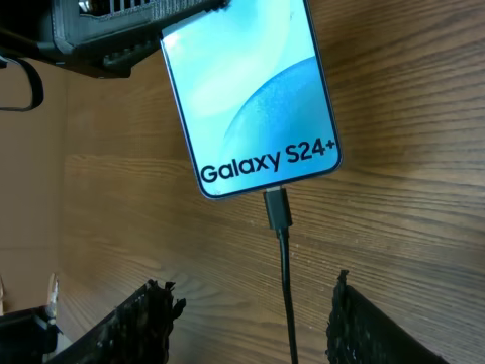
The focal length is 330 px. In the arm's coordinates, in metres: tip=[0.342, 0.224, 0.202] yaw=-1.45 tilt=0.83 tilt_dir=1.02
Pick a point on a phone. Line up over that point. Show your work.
Phone: pixel (248, 77)
Spot straight below the gripper: (432, 236)
Offset right in the picture ~ -0.045 m
Offset up in the picture ~ 0.090 m
Picture right, in the arm's axes = (cos(yaw), sin(yaw)) = (cos(-1.45), sin(-1.45)) = (0.121, -0.993)
Picture up, in the arm's axes = (-sin(yaw), cos(yaw)) = (0.993, 0.121)
Move = offset right * picture right + offset up * picture up = -0.045 * (0.121, -0.993) + 0.090 * (0.993, 0.121) = (0.084, 0.056) m
Goal = tip + move = (0.342, 0.224) + (0.084, 0.056) = (0.426, 0.280) m
Distance to move = sqrt(0.084**2 + 0.056**2) = 0.101 m
Lined up before moving (within 0.02 m)? 0.101 >= 0.02, so no
